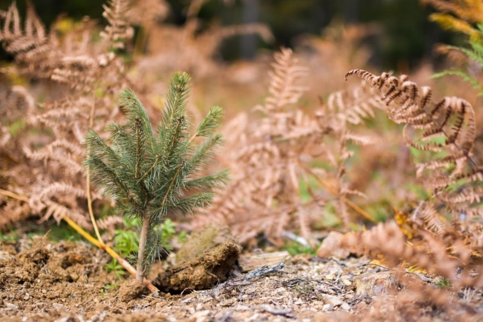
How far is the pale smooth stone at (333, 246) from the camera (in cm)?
199.8
